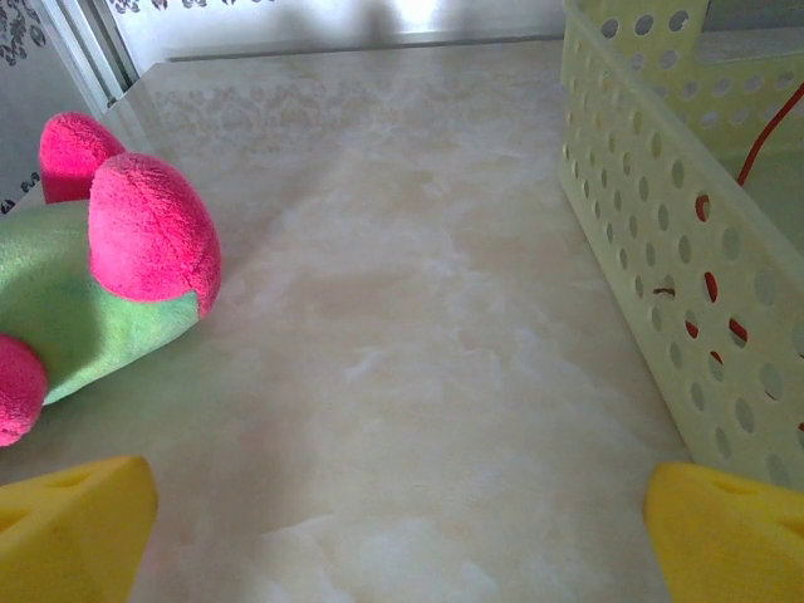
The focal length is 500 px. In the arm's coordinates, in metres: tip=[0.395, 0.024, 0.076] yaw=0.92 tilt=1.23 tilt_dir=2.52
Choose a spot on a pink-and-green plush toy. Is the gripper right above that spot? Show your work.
Pink-and-green plush toy: at (101, 278)
Spot straight below the gripper: (409, 582)
Offset right in the image ≈ -0.093 m
Offset up in the image ≈ 0.070 m
Image right, in the arm's axes = (cos(yaw), sin(yaw)) = (cos(0.92), sin(0.92)) = (0.606, 0.796)
Image up, in the arm's axes = (-sin(yaw), cos(yaw)) = (-0.796, 0.606)
Move = offset right × image right + offset up × image up = -0.093 × (0.606, 0.796) + 0.070 × (-0.796, 0.606) = (-0.112, -0.032) m
New position = tip + move = (0.395, 0.024) + (-0.112, -0.032) = (0.283, -0.008) m
Distance to move = √((-0.112)² + (-0.032)²) = 0.116 m
Lined up (within 0.02 m)? 0.116 ≥ 0.02, so no
